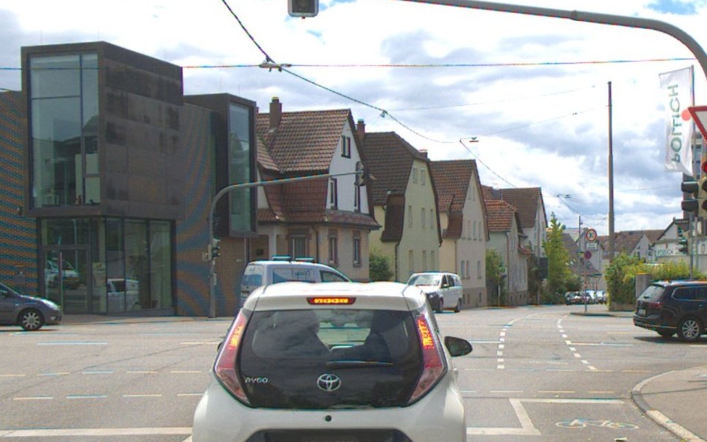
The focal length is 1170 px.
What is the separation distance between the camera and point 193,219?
51.9m

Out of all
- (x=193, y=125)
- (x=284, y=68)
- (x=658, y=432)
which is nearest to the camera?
(x=658, y=432)

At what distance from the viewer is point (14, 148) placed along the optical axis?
154 ft

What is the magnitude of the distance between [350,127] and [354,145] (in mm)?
1171

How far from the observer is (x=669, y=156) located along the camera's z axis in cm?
5547

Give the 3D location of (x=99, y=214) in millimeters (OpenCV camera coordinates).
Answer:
(-9388, -228, 44713)

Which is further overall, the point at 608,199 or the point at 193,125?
the point at 608,199

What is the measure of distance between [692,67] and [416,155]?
2749cm

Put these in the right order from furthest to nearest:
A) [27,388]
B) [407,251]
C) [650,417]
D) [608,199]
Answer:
1. [407,251]
2. [608,199]
3. [27,388]
4. [650,417]

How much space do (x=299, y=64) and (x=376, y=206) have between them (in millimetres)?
44466

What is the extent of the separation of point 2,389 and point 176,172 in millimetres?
32366

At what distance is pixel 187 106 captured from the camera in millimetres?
51893

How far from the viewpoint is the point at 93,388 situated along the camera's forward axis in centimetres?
1728

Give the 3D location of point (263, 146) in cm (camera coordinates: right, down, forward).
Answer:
(-504, -403, 6736)

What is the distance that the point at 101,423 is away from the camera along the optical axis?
42.5ft

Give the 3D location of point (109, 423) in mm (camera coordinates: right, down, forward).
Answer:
(-2641, 2099, 12939)

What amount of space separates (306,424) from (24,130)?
4218cm

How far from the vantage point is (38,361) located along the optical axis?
22.9m

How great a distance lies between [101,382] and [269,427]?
11822 millimetres

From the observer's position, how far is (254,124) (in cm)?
5705

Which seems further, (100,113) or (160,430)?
(100,113)

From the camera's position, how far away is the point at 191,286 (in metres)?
51.6

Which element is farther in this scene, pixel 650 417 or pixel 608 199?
pixel 608 199
